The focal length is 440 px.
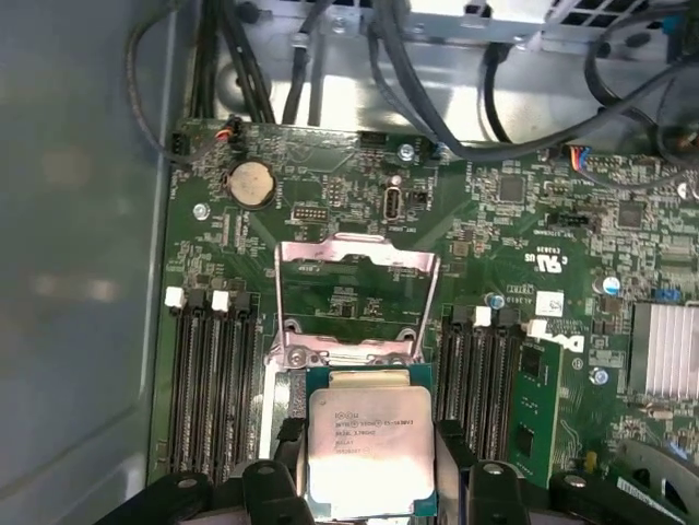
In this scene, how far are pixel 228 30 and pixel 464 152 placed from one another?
0.13 metres

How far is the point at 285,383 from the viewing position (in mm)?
203

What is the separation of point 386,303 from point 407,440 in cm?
7.1

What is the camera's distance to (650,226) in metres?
0.21

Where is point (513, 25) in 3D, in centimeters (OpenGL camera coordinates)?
(4.9, 7.1, -12.6)

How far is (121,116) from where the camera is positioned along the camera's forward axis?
16.3cm

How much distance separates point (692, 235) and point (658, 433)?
0.10m

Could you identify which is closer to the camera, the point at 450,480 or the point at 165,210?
the point at 450,480

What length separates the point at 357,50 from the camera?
8.64 inches

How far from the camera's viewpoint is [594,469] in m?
0.19

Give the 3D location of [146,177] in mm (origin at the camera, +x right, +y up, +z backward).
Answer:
(-87, 39, -188)

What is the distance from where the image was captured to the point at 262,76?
0.22 m

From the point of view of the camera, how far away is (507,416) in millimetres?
200

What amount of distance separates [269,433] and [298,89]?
170mm

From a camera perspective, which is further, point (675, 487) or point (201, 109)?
point (201, 109)

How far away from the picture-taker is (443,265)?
20.7cm

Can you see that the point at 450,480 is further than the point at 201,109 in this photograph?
No

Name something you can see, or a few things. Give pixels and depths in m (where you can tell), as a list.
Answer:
- small silver square cpu (370, 453): 0.148 m
- thin silver cpu cover (360, 249)
- flat green motherboard (513, 219): 0.206 m
